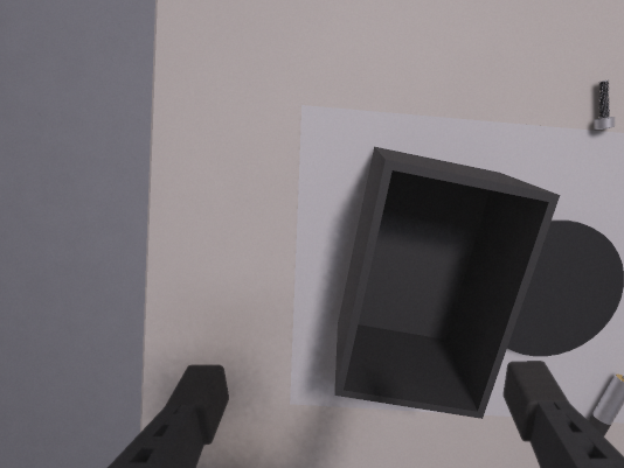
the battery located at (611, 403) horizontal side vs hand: right
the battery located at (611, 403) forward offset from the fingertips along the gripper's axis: 16.2cm
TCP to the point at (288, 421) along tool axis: 16.6cm
